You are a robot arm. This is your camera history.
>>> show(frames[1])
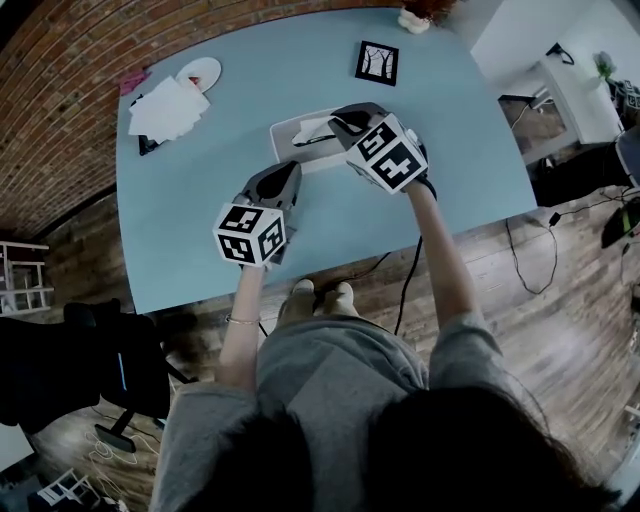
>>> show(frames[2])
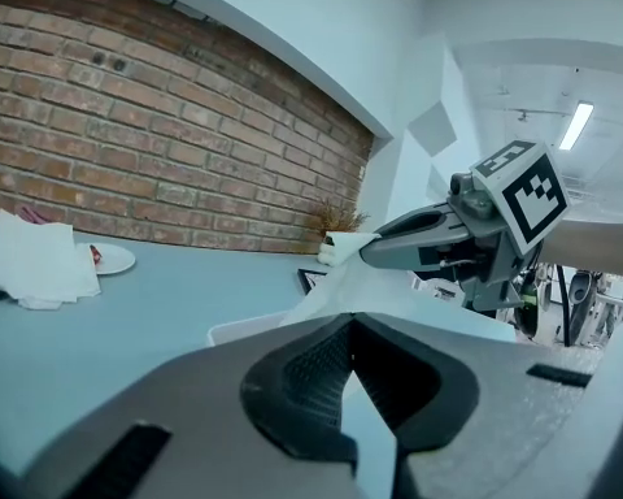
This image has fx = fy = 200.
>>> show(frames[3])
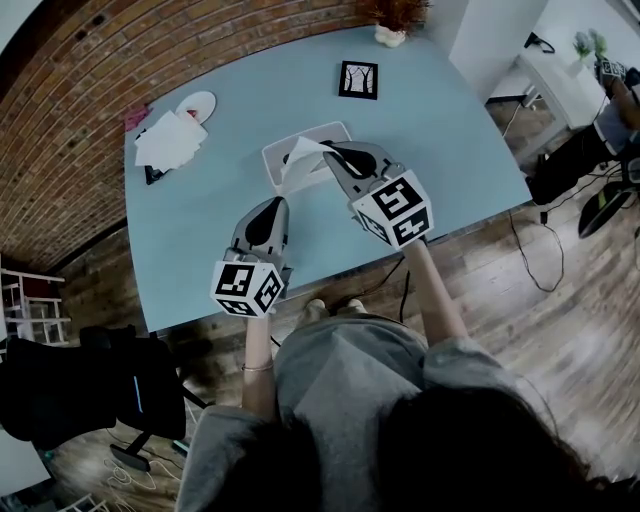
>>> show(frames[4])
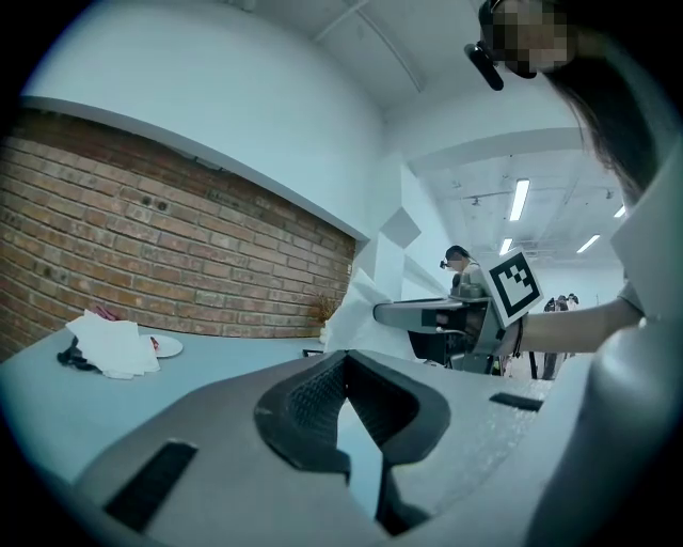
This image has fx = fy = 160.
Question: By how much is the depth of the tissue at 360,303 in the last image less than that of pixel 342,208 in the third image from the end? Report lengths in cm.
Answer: 75.9

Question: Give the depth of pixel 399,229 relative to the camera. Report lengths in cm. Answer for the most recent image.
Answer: 114.2

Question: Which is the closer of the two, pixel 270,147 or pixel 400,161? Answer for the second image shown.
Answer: pixel 270,147

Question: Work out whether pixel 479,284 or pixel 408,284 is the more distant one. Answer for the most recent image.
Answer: pixel 408,284

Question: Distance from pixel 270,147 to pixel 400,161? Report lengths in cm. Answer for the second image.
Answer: 63.1

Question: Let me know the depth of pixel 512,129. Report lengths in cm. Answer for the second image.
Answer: 181.0

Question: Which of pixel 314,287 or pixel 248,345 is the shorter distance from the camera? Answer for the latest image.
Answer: pixel 248,345

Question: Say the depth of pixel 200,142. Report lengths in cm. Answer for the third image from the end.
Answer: 51.0

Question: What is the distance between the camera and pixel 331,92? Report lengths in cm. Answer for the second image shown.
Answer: 62.4

